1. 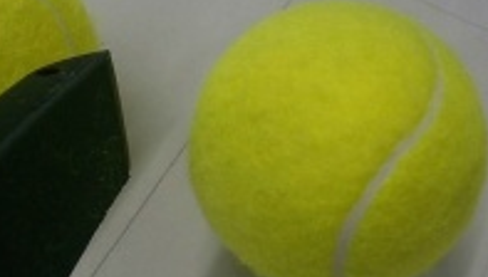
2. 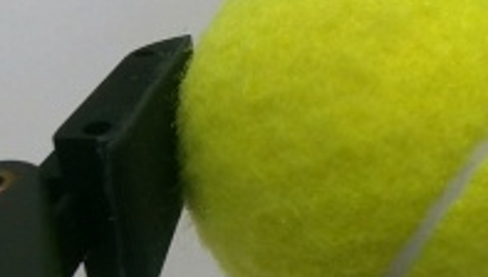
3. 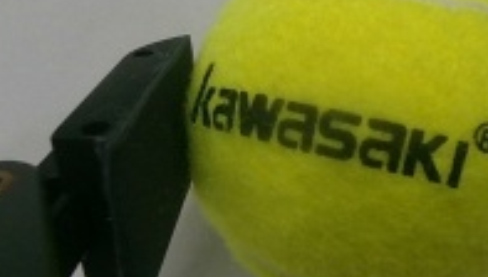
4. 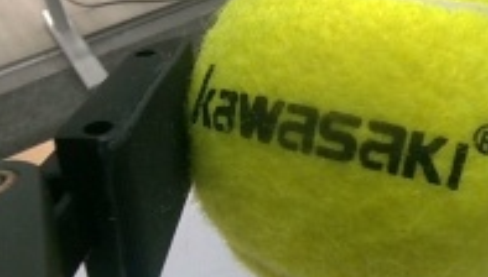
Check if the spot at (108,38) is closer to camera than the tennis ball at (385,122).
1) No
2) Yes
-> 1)
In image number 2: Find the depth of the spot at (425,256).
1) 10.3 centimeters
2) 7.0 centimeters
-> 2)
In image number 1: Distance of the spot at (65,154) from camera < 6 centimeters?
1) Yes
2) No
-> 2)
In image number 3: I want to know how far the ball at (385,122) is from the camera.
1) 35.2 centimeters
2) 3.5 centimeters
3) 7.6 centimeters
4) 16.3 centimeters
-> 3)
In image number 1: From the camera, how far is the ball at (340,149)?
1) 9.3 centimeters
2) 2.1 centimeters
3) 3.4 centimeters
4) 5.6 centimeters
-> 1)
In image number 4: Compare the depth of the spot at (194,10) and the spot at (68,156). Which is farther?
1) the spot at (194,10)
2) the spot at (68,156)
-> 1)
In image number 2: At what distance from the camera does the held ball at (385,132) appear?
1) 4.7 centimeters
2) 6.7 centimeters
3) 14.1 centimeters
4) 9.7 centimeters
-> 2)
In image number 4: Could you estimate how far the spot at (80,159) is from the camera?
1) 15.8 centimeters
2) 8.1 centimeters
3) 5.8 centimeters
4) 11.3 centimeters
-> 2)
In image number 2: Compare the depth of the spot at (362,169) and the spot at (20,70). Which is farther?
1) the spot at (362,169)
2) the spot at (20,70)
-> 2)
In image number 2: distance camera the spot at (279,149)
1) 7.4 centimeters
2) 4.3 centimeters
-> 1)
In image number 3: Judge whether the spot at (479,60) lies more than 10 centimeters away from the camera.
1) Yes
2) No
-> 2)
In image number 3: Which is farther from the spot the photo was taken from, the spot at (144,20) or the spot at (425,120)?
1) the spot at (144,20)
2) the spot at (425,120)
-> 1)
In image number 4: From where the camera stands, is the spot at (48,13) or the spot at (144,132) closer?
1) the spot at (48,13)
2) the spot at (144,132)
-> 2)
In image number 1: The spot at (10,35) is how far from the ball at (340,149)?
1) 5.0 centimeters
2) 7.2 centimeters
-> 2)
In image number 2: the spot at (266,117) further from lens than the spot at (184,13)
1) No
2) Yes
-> 1)
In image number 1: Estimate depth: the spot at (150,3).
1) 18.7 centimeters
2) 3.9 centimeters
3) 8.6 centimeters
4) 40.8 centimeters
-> 1)
